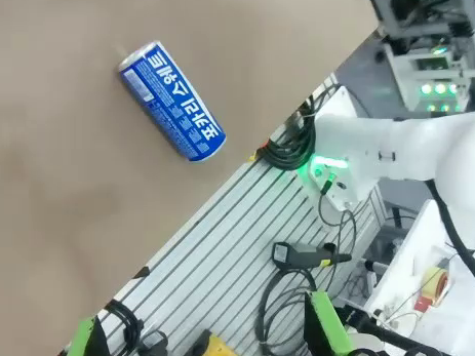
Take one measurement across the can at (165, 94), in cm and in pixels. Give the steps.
Real span ≈ 14.0 cm
Edges: (134, 52), (212, 156)
Apparent span = sqrt((212 - 134)^2 + (156 - 52)^2) = 130 px
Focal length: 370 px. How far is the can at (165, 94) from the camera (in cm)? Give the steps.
Distance from the camera = focal length * real span / apparent span = 370 * 14.0 / 130 = 39.8 cm
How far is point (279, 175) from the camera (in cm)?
71.8
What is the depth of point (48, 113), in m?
0.351
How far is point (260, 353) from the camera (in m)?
0.770
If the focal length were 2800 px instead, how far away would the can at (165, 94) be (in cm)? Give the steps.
Distance from the camera = focal length * real span / apparent span = 2800 * 14.0 / 130 = 301.5 cm
